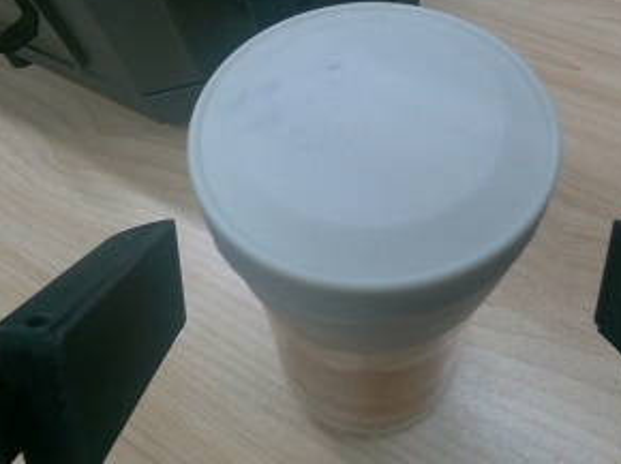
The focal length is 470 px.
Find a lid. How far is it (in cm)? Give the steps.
Location: (375, 133)
Endpoints: (189, 148), (559, 148)
Span in pixels = 559 - 189 = 370 px
True span ≈ 5.0 cm
Depth = focal length × true span / span in pixels = 470 × 5.0 / 370 = 6.4 cm
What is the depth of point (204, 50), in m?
0.19
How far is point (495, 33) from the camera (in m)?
0.26
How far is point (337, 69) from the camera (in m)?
0.07
